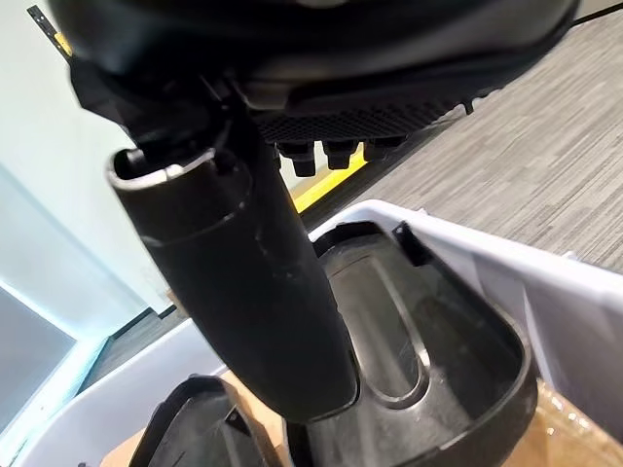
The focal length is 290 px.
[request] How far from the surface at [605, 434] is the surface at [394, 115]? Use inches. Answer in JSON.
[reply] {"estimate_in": 7.5}
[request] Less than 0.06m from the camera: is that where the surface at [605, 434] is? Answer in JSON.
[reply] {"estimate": false}
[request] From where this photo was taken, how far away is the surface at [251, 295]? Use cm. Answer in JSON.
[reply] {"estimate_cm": 6.4}
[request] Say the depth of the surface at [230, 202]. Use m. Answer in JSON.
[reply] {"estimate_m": 0.057}
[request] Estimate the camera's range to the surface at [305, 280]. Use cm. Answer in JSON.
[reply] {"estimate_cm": 7.1}
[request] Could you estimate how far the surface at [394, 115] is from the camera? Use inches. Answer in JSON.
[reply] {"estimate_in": 2.5}
